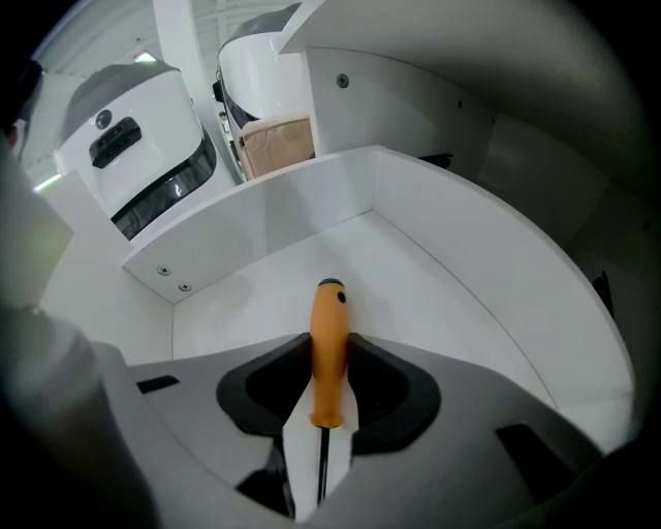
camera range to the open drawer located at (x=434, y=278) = 5.3 in
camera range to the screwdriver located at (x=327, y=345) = 3.6 in
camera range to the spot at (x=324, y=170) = 5.4 in
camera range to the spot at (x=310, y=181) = 5.4 in
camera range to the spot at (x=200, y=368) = 4.3 in
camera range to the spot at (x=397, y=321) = 4.6 in
